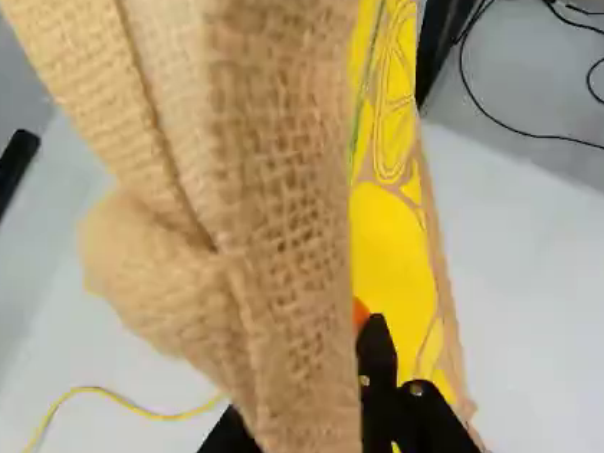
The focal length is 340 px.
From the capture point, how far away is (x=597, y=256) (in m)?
0.82

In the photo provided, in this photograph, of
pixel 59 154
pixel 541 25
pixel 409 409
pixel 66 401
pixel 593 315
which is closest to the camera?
pixel 409 409

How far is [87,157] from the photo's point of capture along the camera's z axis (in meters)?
1.18

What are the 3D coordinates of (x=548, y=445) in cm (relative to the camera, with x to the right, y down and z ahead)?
(61.7, 54.8, 77.1)

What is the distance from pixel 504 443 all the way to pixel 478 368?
193 mm

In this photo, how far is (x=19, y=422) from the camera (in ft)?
3.55

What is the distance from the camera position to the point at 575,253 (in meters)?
0.83

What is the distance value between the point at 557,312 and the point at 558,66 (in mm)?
680

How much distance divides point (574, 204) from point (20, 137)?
1667 mm

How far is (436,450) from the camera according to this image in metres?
0.10

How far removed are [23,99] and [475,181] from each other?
1489mm

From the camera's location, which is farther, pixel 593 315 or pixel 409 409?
pixel 593 315

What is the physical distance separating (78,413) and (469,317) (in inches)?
45.53

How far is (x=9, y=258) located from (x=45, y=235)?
0.477 ft

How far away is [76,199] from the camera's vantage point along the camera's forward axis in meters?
1.16

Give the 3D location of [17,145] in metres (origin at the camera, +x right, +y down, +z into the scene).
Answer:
(-0.899, -0.254, 1.195)

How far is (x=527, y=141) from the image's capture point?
0.90m

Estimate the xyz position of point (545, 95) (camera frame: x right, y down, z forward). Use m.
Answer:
(0.677, -0.364, 0.910)

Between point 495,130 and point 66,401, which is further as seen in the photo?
point 66,401

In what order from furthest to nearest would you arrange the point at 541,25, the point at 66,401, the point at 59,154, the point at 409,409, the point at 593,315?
the point at 59,154, the point at 66,401, the point at 541,25, the point at 593,315, the point at 409,409

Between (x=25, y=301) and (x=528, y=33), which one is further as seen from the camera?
(x=25, y=301)

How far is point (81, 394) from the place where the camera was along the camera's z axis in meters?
1.05

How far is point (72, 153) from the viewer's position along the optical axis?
1.19 m
